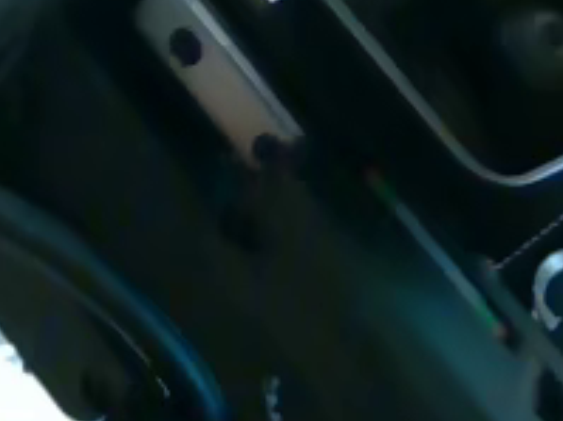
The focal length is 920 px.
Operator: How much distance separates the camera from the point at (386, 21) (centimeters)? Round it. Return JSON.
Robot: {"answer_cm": 11}
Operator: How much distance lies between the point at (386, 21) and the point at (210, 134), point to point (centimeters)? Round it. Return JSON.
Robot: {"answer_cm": 3}
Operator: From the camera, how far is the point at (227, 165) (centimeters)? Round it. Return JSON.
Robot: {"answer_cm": 13}
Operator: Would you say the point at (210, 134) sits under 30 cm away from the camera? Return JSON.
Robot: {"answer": true}
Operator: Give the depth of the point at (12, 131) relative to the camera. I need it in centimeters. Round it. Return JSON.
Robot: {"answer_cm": 13}
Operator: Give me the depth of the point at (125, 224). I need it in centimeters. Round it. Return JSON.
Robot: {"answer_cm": 13}
